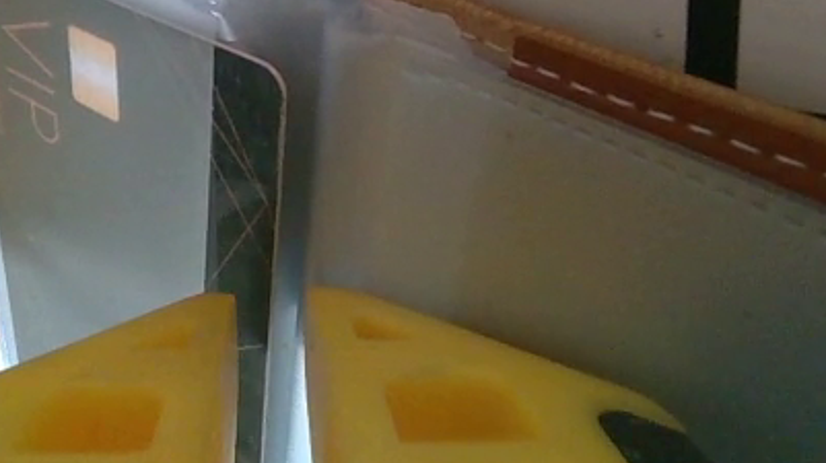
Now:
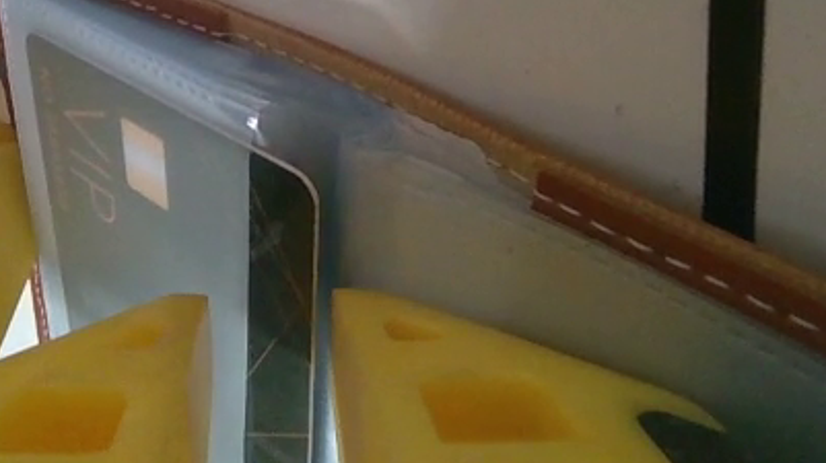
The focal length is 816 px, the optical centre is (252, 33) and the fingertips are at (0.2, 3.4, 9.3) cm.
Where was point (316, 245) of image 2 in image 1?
[282, 138]
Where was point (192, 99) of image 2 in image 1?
out of view
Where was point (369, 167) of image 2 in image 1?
[344, 50]
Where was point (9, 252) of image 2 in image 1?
out of view
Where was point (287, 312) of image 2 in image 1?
[249, 216]
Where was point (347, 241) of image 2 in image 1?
[319, 137]
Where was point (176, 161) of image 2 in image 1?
[129, 67]
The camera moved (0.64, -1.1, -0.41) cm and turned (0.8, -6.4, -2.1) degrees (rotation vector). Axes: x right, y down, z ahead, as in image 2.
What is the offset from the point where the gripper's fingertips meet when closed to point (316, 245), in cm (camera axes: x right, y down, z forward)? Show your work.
Match in image 1: (282, 138)
Lens distortion: small
Corrected for the turn = (282, 138) rotated by (-0.8, 6.4, 2.1) degrees = (370, 153)
Shift in y = 153 - 245 = -92 px
Pixels from centre = 153 - 33 = 120 px
Depth = (focal length * move down - pixels from centre * move ahead) / shift = (816 * (-1.1) - 120 * (-0.41)) / (-92) = (-897.6 - (-49.2)) / (-92) = -848.4 / (-92) = 9.2 cm
Right of the camera = (x - centre x) * depth / focal length = (316 - 252) * 9.2 / 816 = 0.7 cm
Down from the camera = (y - centre y) * depth / focal length = (245 - 33) * 9.2 / 816 = 2.4 cm
From the fingertips = (right, down, depth) - fingertips = (0.7, 2.4, 9.2) - (0.2, 3.4, 9.3) = (0.5, -1.0, -0.1) cm
Between the fingers? yes
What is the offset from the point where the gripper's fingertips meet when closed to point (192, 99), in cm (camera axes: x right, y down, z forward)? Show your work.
Match in image 1: out of view, so can't triangulate
Depth by eye ≈ 9.4 cm
Right of the camera = (x - centre x) * depth / focal length = (192 - 252) * 9.4 / 816 = -0.7 cm
Down from the camera = (y - centre y) * depth / focal length = (99 - 33) * 9.4 / 816 = 0.8 cm
From the fingertips = (right, down, depth) - fingertips = (-0.7, 0.8, 9.4) - (0.2, 3.4, 9.3) = (-0.9, -2.6, 0.1) cm
Between the fingers? no
